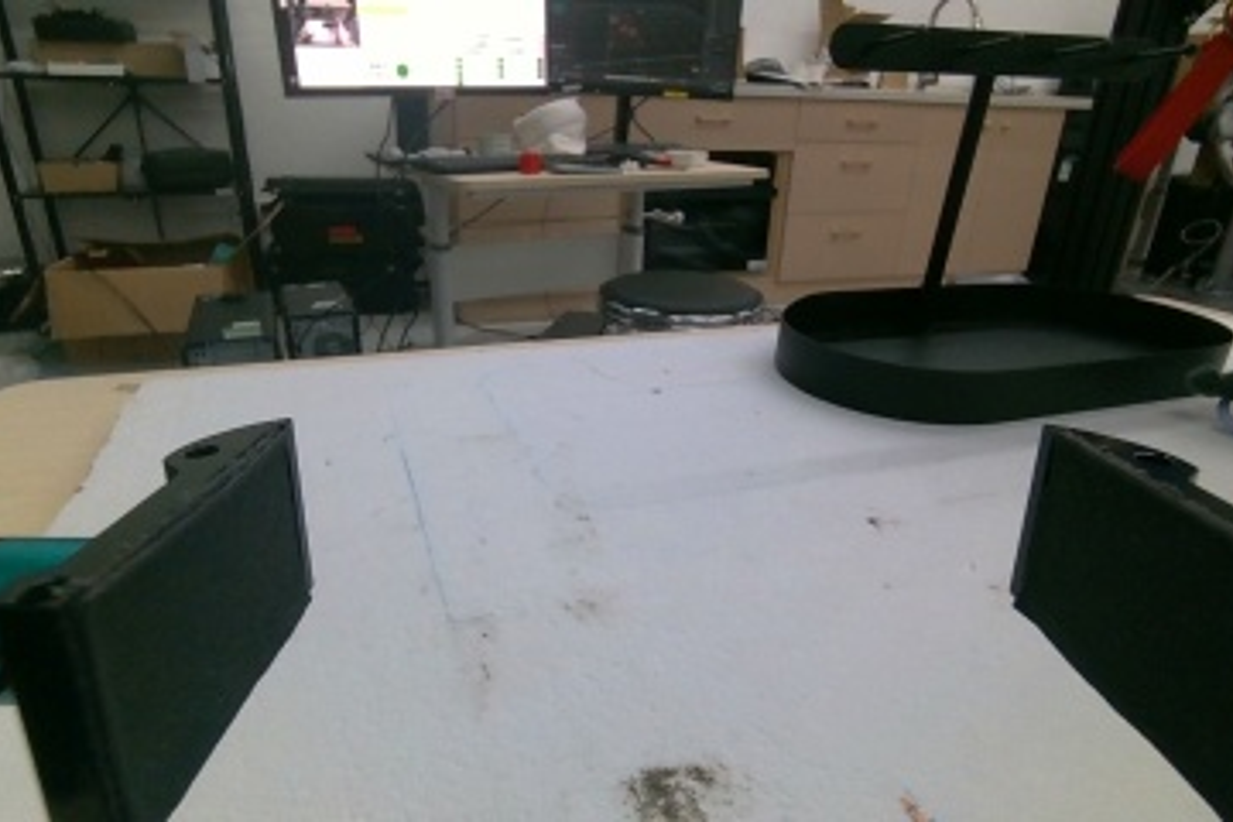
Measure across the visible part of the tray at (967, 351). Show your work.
Physical size ≈ 25.2 cm
Opposite edges: (775, 354), (1224, 354)
Size in pixels = 1224 - 775 = 449 px
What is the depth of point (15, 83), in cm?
258.0
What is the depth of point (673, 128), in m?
2.73
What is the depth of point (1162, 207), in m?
3.28
